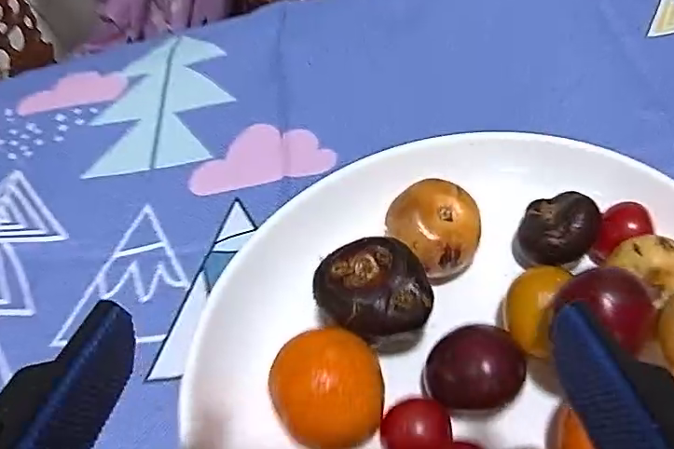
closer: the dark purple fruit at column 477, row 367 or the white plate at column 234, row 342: The dark purple fruit
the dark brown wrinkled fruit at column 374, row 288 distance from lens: 21cm
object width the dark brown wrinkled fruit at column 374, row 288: 4cm
